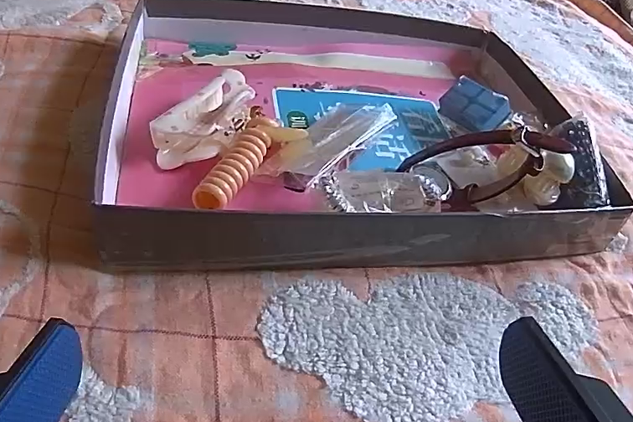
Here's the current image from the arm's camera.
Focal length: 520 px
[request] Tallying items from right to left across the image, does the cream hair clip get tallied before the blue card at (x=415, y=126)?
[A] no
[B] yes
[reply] A
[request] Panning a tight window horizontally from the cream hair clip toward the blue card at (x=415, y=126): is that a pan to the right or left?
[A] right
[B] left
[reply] A
